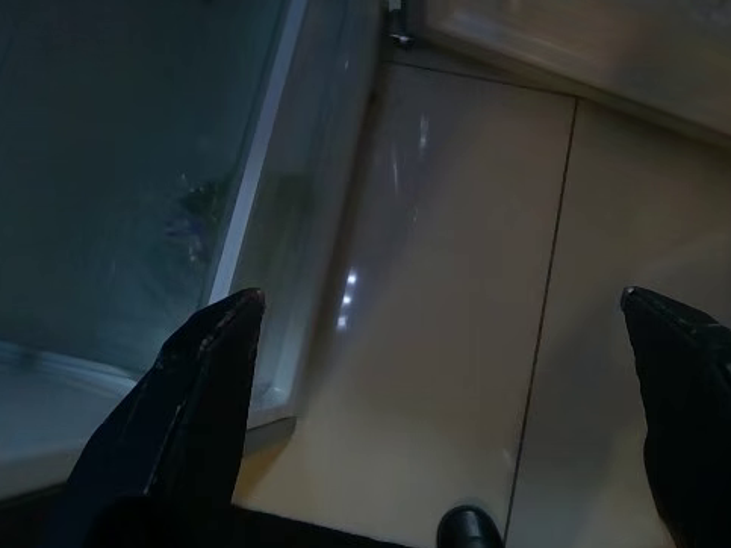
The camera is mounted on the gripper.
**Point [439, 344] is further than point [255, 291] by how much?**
Around 59.1 cm, I think.

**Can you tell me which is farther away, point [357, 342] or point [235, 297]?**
Point [357, 342] lies farther out.

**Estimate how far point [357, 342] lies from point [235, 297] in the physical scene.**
Estimated: 60.2 cm.

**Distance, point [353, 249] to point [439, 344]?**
15.0 cm

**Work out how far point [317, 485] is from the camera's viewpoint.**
68.2 cm.

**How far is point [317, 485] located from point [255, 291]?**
Estimated: 61.9 cm.

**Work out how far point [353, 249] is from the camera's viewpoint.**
About 71.9 cm.

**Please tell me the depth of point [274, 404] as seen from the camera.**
60.6 cm, roughly.

